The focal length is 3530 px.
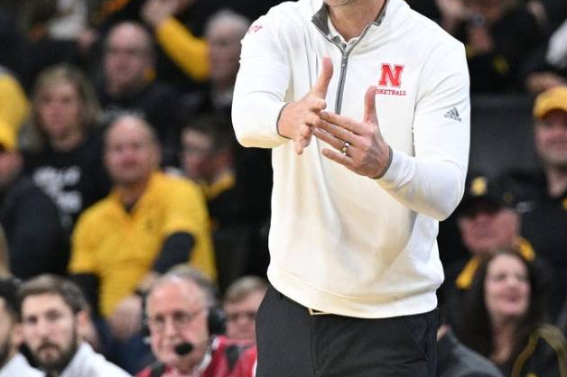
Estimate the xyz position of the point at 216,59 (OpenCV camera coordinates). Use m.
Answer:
(-0.40, -0.76, 20.78)

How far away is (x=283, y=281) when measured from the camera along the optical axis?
7.96 meters

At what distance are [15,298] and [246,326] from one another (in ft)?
3.86

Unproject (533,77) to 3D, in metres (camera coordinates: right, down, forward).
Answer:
(1.39, -0.62, 19.59)

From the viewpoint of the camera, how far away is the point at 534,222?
1779 centimetres

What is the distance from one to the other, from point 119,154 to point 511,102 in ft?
8.08

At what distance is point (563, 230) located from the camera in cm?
1747

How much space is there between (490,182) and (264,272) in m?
1.85

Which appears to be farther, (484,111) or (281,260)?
(484,111)

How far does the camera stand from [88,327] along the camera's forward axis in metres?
15.4

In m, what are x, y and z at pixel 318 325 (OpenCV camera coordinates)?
(0.08, 0.30, 7.85)

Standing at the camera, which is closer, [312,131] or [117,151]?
[312,131]

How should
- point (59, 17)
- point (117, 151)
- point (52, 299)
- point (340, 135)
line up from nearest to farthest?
point (340, 135) < point (52, 299) < point (117, 151) < point (59, 17)

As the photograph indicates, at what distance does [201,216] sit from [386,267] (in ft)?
36.2

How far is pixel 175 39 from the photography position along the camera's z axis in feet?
72.0

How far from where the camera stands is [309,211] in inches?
307

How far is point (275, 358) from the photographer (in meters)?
7.94

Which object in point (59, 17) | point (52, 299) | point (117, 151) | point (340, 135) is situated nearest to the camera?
point (340, 135)

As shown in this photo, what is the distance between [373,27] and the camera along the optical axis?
7.84m

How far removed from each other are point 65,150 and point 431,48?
12694 mm

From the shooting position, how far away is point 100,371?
14356mm

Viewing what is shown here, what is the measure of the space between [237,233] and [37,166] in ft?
6.86

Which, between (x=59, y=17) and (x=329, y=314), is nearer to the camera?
(x=329, y=314)
